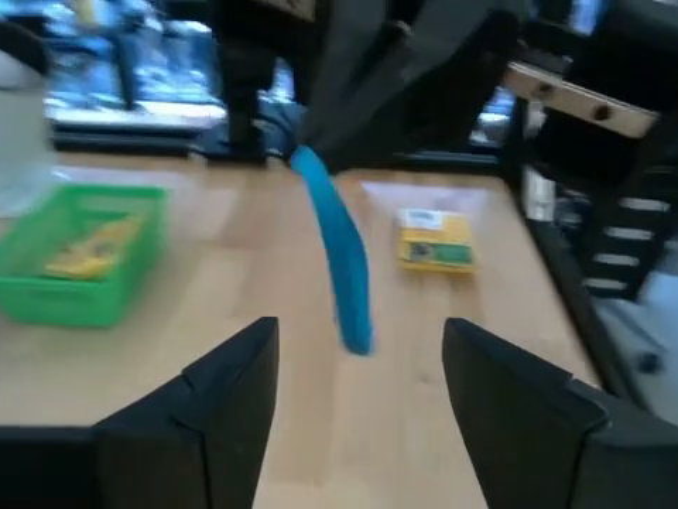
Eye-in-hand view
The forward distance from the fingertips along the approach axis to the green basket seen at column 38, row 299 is 22.1 cm.
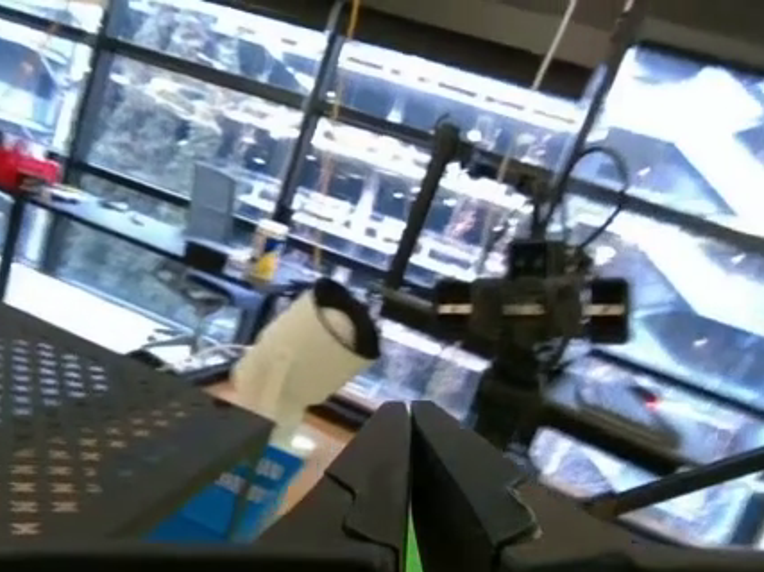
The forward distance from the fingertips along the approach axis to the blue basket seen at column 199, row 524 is 20.4 cm.
